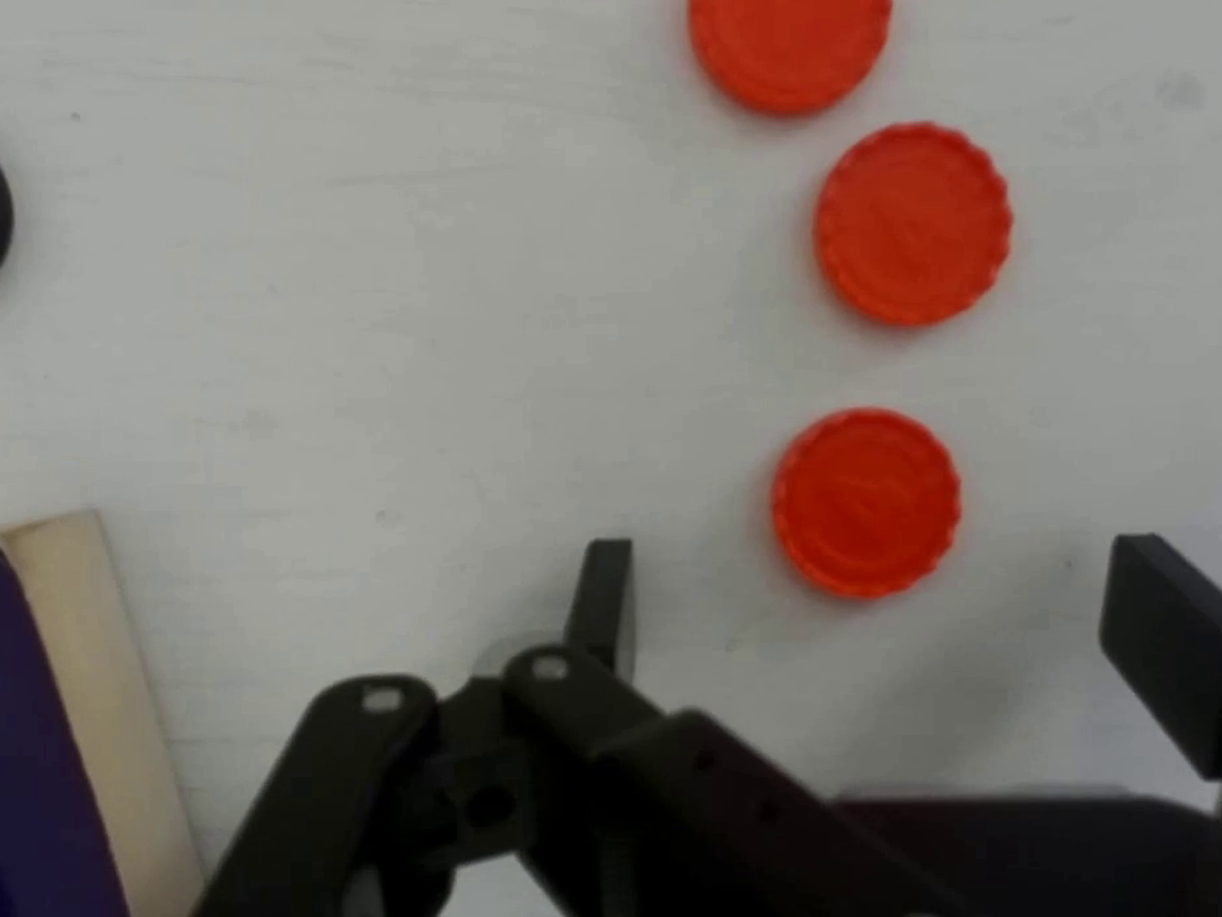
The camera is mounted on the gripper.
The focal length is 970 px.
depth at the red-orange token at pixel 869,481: 6 inches
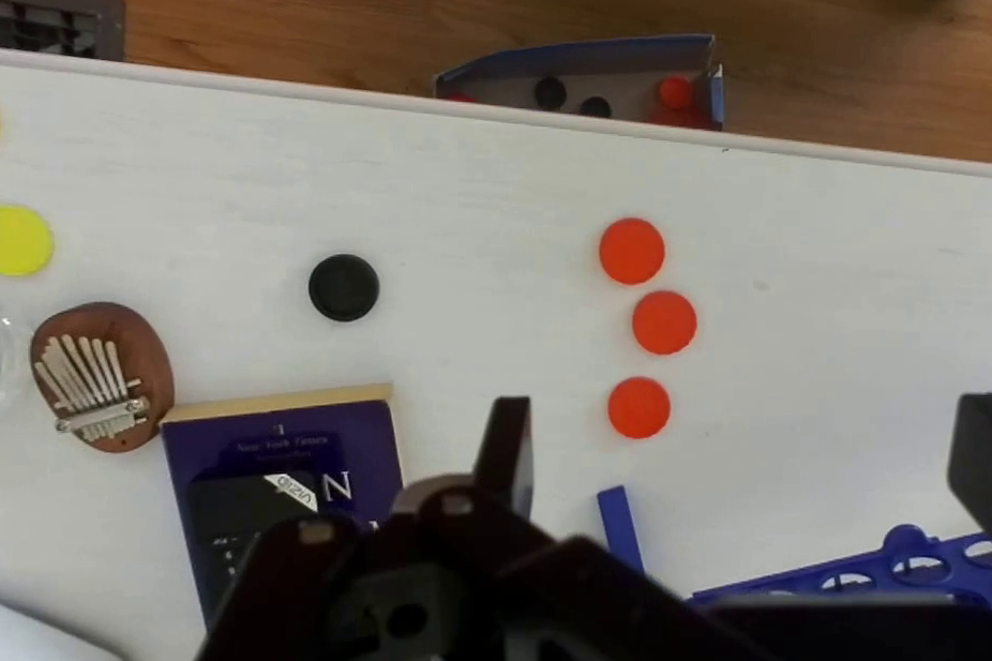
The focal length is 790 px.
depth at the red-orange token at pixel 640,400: 16 inches
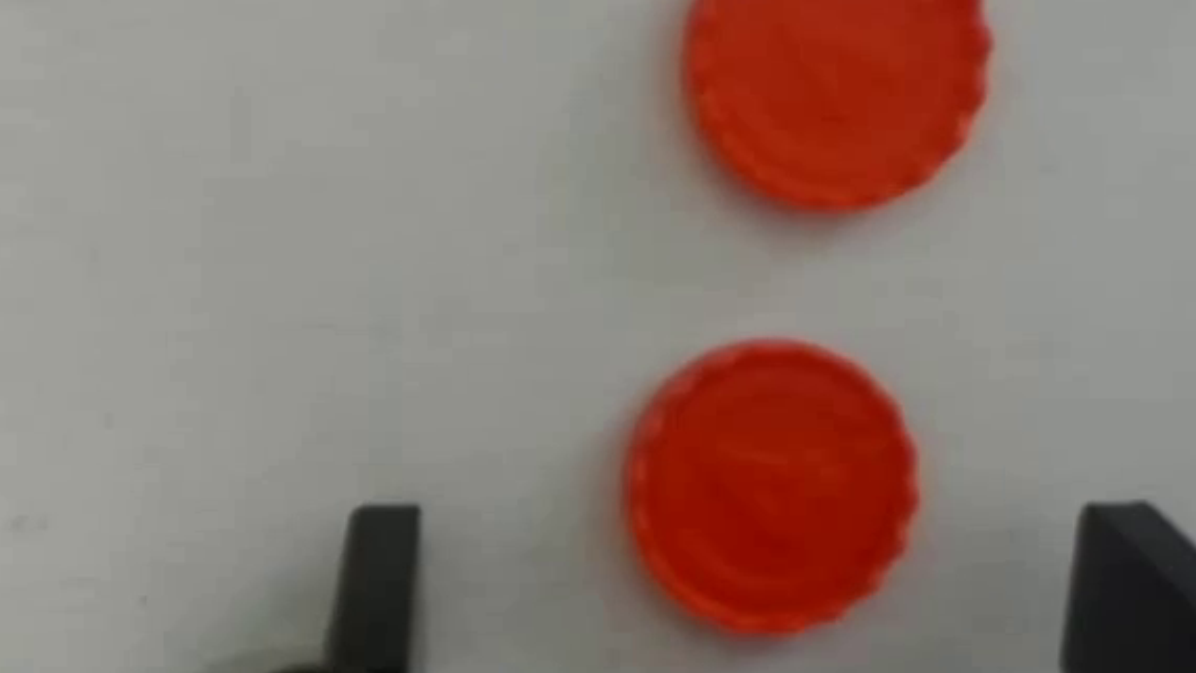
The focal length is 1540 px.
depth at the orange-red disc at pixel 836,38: 6 inches
